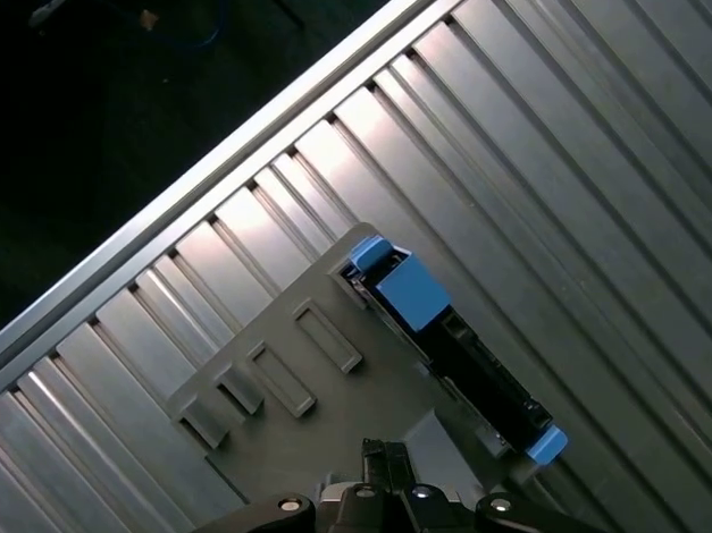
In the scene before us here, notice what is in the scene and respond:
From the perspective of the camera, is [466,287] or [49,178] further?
[49,178]

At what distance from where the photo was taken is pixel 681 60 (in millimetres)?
348

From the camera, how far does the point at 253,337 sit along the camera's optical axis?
0.334m

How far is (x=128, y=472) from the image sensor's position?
336mm

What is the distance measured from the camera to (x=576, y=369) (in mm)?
346

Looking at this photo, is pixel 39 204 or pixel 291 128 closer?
pixel 291 128

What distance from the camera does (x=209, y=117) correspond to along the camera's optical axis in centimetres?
118.9

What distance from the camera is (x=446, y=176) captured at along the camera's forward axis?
34.8 centimetres

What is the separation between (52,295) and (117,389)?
8.6 cm

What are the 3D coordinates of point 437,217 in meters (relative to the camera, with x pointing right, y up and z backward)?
(0.063, 0.038, -0.345)

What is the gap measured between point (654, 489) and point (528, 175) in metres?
0.266

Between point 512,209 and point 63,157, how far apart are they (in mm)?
1248

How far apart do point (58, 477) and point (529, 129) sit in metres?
0.448

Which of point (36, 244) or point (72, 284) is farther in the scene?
point (36, 244)

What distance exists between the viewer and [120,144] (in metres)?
1.183

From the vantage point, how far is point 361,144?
34.5 centimetres

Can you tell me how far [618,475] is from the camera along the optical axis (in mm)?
346

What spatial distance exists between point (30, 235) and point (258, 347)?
1172mm

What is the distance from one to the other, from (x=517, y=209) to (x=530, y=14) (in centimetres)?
15.3

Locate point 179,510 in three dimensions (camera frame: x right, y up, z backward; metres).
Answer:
(-0.134, -0.186, -0.337)

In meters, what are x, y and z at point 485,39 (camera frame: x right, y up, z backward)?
(0.101, 0.177, -0.348)
